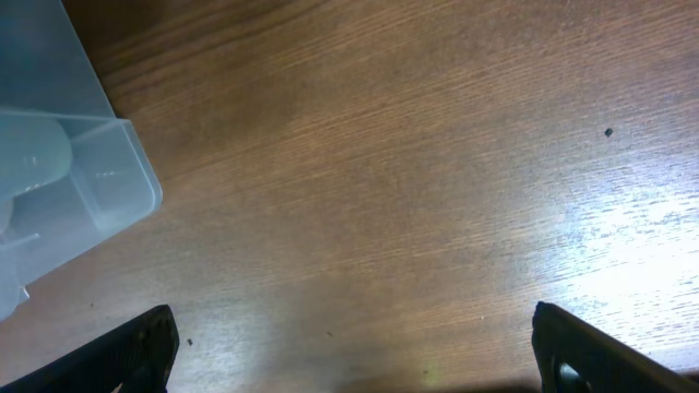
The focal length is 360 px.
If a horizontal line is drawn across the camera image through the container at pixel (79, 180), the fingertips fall below it.
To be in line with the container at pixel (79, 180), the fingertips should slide 22.5 cm to the left.
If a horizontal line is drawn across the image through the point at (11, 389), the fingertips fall above it.
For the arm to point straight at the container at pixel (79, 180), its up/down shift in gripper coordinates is 4.0 cm down.
